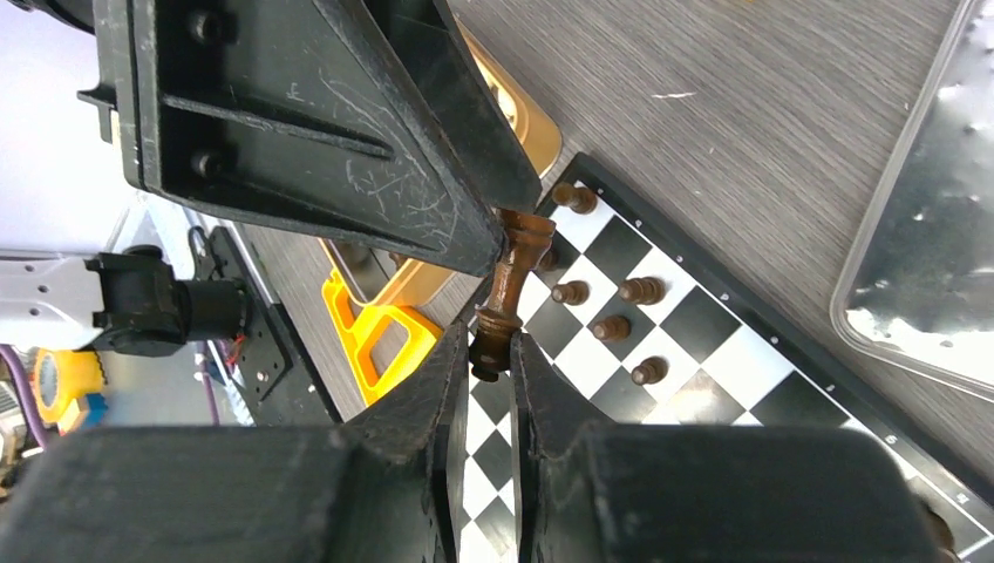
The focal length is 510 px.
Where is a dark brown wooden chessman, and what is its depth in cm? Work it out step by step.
Position in the image: (529, 229)
Endpoints: (489, 382), (528, 215)
Size in the image = √((528 - 489)² + (382 - 215)²) = 171 px
Physical size ≈ 4.8 cm
Distance = focal length · physical size / size in the image = 510 · 4.8 / 171 = 14.3 cm
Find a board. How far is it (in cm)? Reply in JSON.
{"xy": [754, 375], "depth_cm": 26.0}
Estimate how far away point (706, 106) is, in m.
0.292
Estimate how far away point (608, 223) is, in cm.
30.6
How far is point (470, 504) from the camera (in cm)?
35.7
